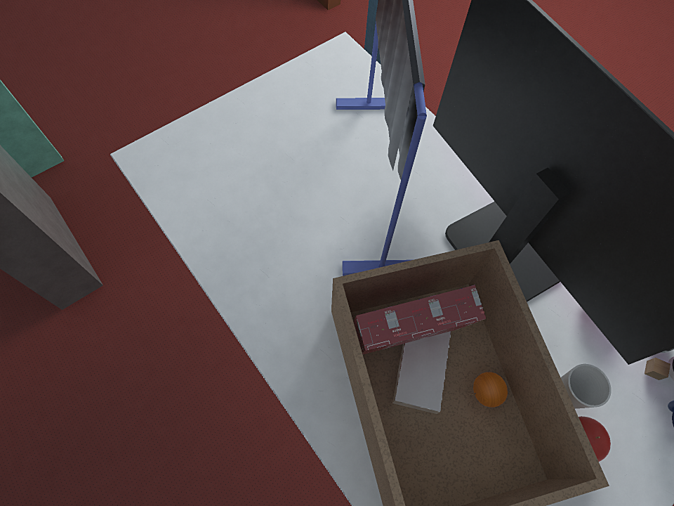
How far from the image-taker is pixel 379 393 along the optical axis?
887mm

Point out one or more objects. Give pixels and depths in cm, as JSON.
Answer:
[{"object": "cube", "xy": [657, 369], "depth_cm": 89.5}]

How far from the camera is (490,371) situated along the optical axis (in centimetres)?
91.0

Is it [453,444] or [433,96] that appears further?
[433,96]

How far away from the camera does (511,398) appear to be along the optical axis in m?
0.889

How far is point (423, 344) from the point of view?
0.898m

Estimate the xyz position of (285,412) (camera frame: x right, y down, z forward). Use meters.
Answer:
(-0.171, 0.528, 1.599)

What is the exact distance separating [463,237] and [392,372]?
0.330 metres

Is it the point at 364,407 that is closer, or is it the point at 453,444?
the point at 364,407

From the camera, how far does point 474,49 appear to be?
80.8cm

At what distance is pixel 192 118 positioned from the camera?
1156 millimetres

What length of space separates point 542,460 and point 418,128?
0.622 meters

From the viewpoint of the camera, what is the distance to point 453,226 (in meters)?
1.035

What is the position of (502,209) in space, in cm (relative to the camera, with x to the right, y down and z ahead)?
(32.4, -8.6, 94.3)

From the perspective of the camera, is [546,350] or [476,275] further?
[476,275]

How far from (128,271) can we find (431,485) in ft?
4.577

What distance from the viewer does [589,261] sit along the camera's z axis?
2.597ft

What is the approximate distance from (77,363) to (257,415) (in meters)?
0.648
